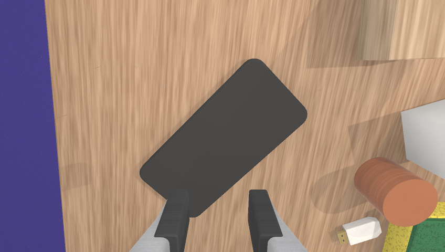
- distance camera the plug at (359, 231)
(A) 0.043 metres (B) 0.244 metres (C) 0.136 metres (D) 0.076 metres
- B
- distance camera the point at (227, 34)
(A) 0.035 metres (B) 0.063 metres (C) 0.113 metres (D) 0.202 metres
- D
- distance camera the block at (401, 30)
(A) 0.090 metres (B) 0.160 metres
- B
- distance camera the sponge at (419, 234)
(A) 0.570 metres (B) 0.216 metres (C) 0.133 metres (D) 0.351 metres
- B
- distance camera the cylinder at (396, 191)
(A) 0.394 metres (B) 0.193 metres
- B
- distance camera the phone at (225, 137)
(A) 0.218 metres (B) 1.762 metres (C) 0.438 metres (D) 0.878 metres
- A
